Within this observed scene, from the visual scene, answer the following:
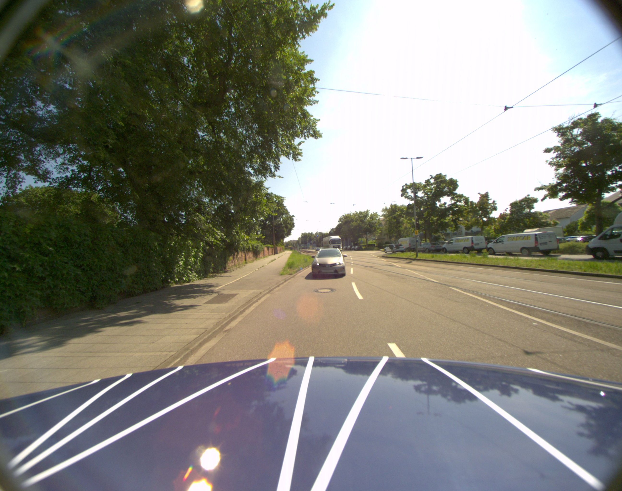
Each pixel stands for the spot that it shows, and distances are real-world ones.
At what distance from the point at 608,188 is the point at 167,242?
28.2m

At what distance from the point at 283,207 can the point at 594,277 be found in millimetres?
55430

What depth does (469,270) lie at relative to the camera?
12.1 m

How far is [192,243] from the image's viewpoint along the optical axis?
11.1m

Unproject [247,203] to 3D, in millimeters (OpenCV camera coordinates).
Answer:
(-2848, -1964, 9655)

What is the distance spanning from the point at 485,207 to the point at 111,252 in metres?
30.9

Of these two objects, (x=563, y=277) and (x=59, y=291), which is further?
(x=563, y=277)

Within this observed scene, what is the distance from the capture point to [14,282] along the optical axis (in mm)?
4103

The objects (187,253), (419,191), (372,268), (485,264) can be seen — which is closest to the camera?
(187,253)

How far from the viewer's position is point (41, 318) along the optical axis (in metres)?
4.55

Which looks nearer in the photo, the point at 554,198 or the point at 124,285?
the point at 124,285

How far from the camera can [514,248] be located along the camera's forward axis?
62.3 feet

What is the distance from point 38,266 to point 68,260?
57 cm

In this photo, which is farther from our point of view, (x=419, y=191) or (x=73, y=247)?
(x=419, y=191)

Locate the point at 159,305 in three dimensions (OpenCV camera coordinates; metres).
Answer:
(-4.43, 1.66, 6.33)

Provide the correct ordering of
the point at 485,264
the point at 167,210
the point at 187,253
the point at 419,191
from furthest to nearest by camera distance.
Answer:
the point at 419,191, the point at 485,264, the point at 187,253, the point at 167,210

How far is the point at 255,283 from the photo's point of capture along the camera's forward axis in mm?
10260

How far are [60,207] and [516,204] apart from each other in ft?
220

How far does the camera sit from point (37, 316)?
447 centimetres

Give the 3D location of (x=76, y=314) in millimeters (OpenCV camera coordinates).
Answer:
(-5592, 1570, 5177)

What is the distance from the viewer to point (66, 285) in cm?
503

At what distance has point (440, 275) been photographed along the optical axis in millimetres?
10874

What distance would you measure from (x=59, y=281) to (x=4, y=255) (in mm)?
1097
